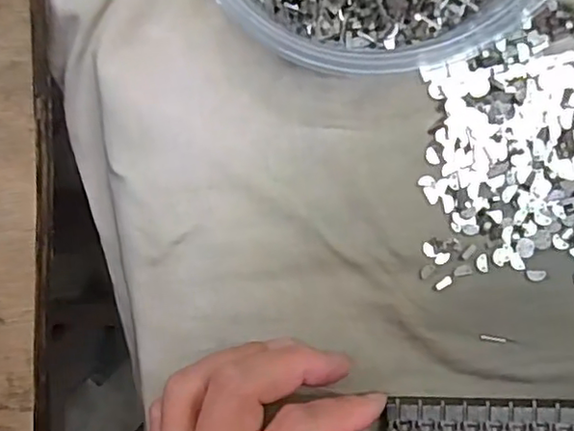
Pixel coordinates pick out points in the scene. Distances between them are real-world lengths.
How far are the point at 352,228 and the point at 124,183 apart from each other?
3.67 inches

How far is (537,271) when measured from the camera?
22.9cm

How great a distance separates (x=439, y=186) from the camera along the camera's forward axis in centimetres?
23.0

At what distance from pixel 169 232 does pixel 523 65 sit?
14.4 centimetres

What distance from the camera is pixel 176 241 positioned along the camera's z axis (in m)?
0.239

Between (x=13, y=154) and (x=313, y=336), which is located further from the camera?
(x=313, y=336)

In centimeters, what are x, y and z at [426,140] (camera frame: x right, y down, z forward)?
(5.0, -2.7, 23.1)

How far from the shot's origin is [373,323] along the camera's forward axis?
23.0 centimetres

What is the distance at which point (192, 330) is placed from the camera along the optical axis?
0.236 metres

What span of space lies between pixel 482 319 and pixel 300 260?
0.229ft

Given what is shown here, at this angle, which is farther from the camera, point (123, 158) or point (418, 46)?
point (123, 158)

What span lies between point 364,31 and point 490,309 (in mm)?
109

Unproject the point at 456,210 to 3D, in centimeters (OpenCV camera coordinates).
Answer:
(6.1, -0.1, 23.0)

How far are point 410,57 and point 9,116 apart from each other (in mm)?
142

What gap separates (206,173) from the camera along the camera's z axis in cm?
23.3

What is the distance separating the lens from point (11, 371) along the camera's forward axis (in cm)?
21.0

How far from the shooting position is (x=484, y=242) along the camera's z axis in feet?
0.753

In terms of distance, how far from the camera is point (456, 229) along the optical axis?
0.755 feet

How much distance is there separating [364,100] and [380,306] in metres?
0.077

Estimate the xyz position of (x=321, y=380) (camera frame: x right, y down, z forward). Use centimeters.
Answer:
(1.2, 5.9, 21.6)
